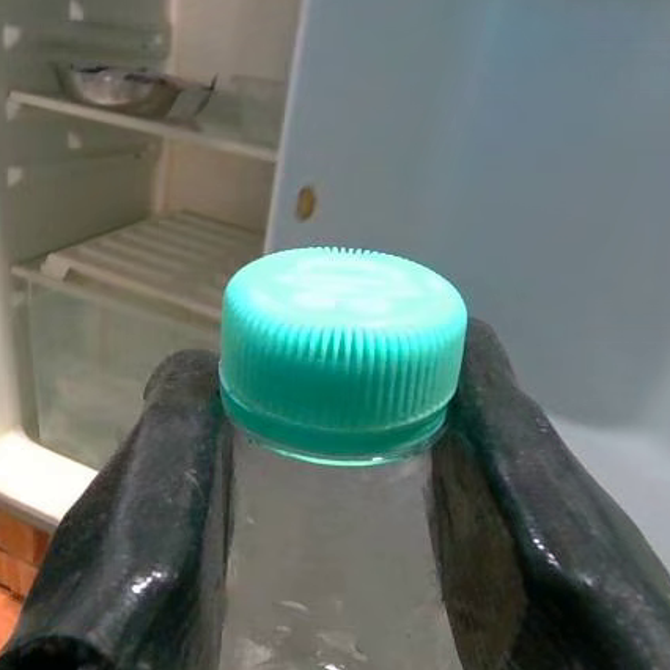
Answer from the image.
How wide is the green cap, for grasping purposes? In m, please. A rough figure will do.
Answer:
~0.03m
